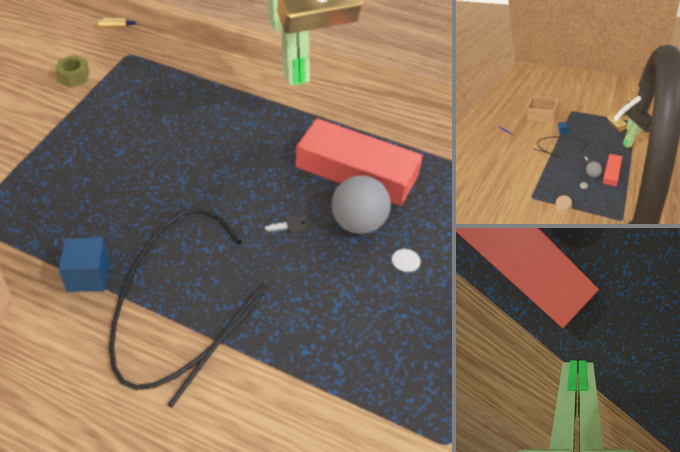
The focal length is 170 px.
Prompt: Where along the depth axis is point x=626, y=301, counting from the camera? Give it in m. Tell me briefly.
Response: Close to 0.159 m.

Prompt: Where along the depth axis is the block at x=534, y=268, counting from the camera? Give it in m. Tell me briefly.
Response: Close to 0.131 m.

Prompt: Where along the depth axis is point x=625, y=419, counting from the camera? Give it in m. Tell me briefly.
Response: Close to 0.196 m.

Prompt: Where along the depth axis is point x=631, y=269, counting from the camera? Give it in m. Tell me briefly.
Response: Close to 0.151 m.

Prompt: Where along the depth axis is point x=561, y=363, counting from the camera? Give it in m. Tell me briefly.
Response: Close to 0.183 m.

Prompt: Where along the depth axis is point x=462, y=264, counting from the camera? Give it in m. Tell me briefly.
Response: Close to 0.164 m.

